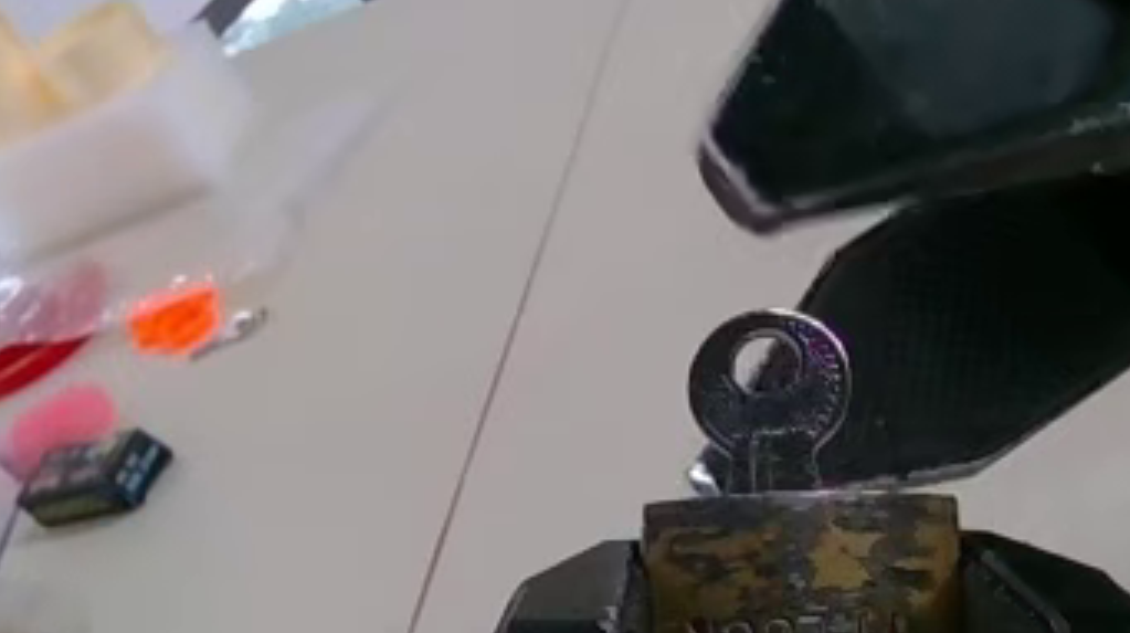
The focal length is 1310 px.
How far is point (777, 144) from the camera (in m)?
0.063
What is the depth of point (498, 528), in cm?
32.9
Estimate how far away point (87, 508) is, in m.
0.405
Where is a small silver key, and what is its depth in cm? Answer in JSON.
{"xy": [767, 415], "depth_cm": 10.2}
